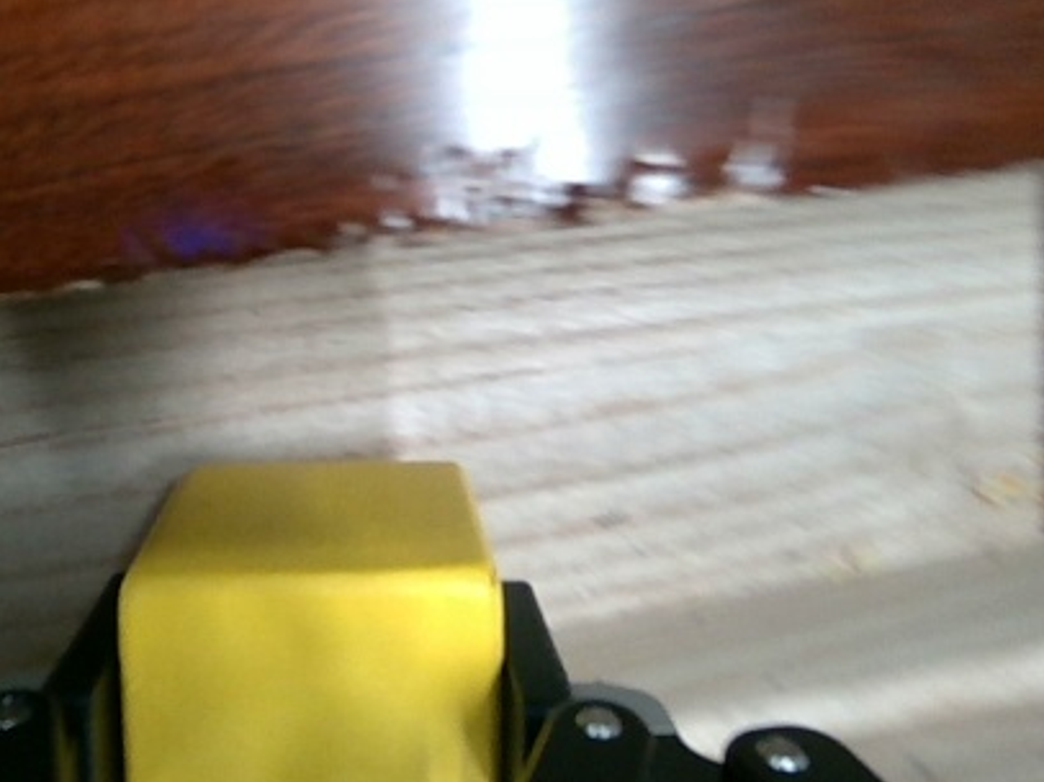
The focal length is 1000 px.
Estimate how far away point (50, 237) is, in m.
0.102
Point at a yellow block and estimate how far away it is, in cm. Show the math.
Position in the image: (312, 608)
Edge pixels: (124, 673), (497, 673)
Apparent span = 497 − 124 = 373 px
Actual span ≈ 4.9 cm
Distance = focal length × actual span / apparent span = 1000 × 4.9 / 373 = 13.1 cm
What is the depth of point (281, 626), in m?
0.129
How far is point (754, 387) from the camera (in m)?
0.209
